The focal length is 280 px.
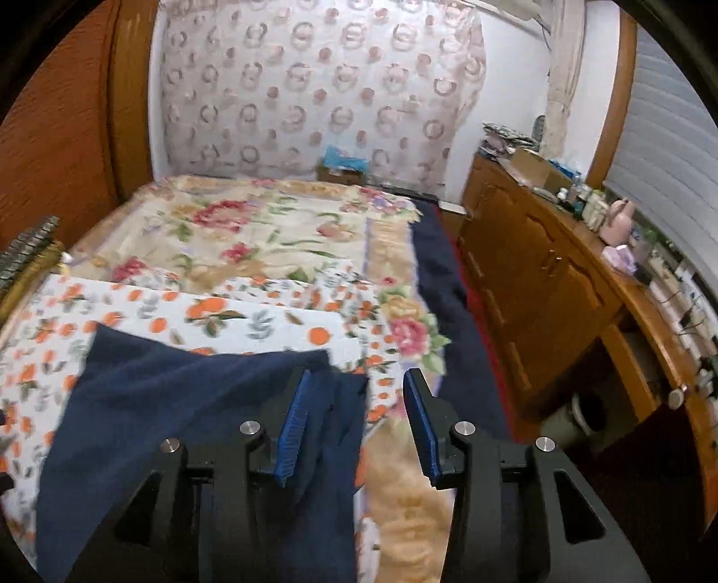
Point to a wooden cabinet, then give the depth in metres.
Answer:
(551, 286), 0.930 metres

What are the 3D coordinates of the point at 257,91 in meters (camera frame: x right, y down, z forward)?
(-0.642, -1.359, 1.282)

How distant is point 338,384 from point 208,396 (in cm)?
9.8

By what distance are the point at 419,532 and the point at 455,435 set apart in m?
0.41

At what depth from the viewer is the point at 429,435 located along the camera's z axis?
3.03 inches

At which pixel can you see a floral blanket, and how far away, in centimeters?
(251, 234), 79.5 centimeters

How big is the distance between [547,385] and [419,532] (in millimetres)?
872

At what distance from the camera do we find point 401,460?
41.2 centimetres

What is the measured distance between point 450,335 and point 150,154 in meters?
2.29

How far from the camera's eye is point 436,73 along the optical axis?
1208 mm

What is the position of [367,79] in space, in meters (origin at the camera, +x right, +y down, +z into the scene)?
(0.050, -1.376, 1.272)

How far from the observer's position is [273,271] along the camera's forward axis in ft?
2.20

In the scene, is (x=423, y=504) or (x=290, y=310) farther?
(x=423, y=504)

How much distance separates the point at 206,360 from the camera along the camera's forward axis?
0.627ft

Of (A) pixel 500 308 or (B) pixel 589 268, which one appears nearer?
(B) pixel 589 268

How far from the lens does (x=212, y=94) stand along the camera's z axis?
4.094 feet

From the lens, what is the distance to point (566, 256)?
33.43 inches

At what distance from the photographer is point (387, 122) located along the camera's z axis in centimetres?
147.2

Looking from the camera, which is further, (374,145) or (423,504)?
(374,145)
